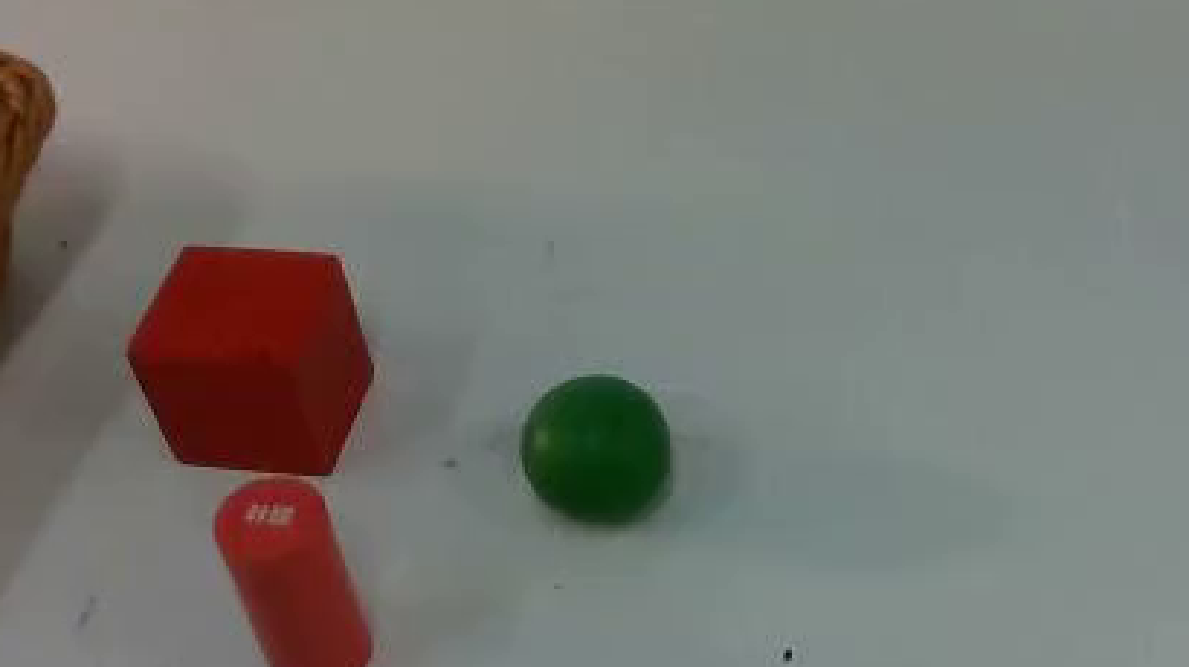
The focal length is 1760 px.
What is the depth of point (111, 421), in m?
0.56
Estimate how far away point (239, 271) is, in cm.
52.8
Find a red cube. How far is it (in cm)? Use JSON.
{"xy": [250, 361], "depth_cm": 50.6}
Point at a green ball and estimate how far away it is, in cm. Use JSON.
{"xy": [593, 448], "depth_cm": 49.9}
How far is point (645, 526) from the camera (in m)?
0.53
